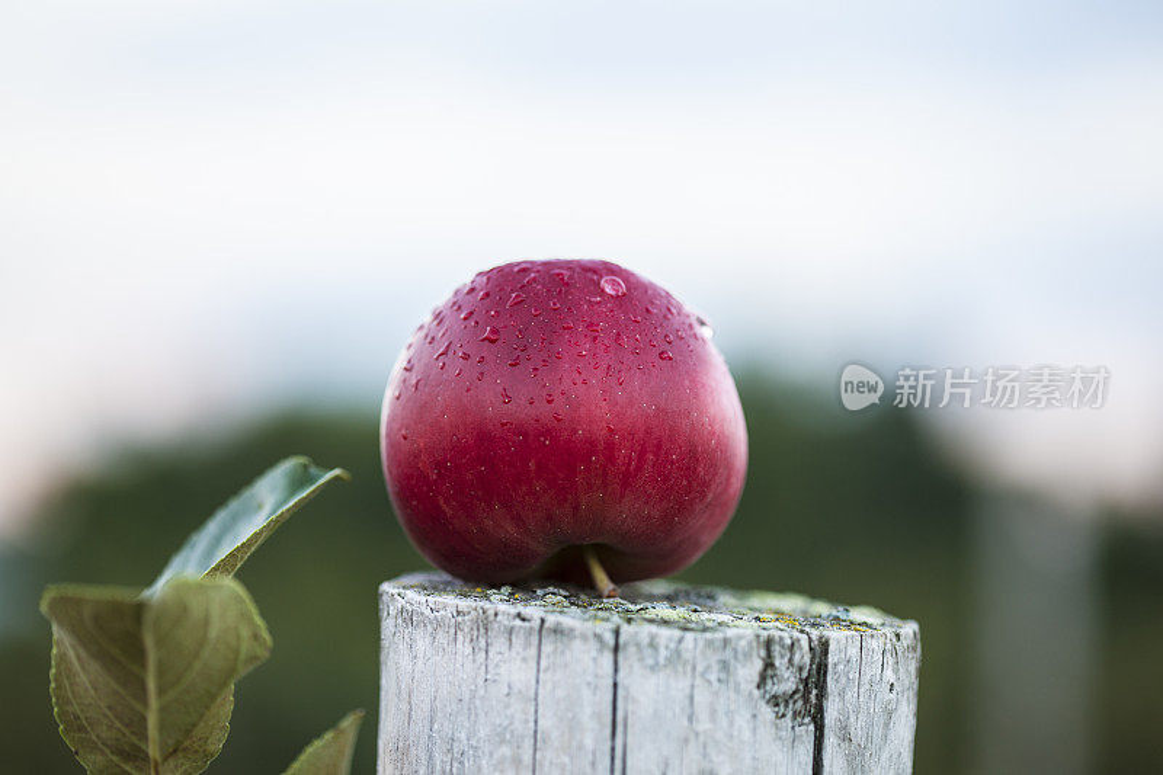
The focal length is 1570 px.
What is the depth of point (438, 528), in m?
0.344
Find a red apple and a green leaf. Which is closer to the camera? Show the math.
Red apple: pixel (561, 429), depth ≈ 32.5 cm
Green leaf: pixel (151, 672), depth ≈ 28.6 cm
Depths: 28.6 < 32.5
Answer: green leaf
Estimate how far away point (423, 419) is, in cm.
33.8
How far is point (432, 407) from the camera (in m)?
0.336
